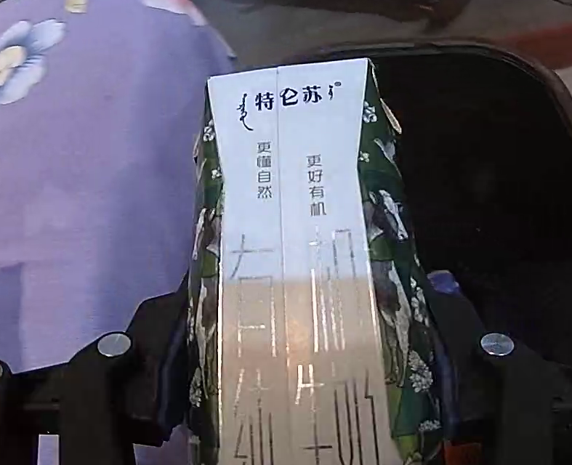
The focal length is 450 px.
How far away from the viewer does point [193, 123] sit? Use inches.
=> ~10.1 inches.
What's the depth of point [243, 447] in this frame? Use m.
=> ~0.074 metres.
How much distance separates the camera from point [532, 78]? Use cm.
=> ~25.5 centimetres.
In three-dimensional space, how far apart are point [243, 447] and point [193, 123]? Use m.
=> ~0.214 metres.
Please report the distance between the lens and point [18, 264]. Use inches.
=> ~6.9 inches.
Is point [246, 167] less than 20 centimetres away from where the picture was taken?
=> Yes.
